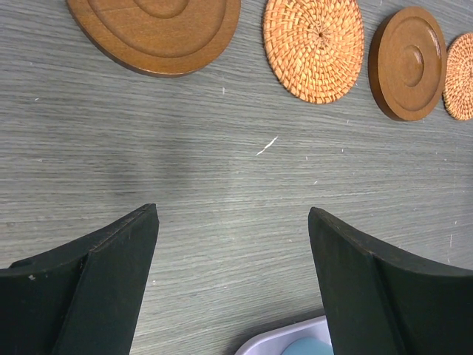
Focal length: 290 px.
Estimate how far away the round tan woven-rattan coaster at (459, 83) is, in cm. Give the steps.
Actual span ≈ 9.0 cm
Edges: (458, 38), (458, 119)
Apparent span = 119 - 38 = 81 px
Distance from the camera = focal length · actual span / apparent span = 290 · 9.0 / 81 = 32.2 cm
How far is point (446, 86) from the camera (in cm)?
32.2
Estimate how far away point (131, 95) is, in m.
0.185
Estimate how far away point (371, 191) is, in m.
0.296
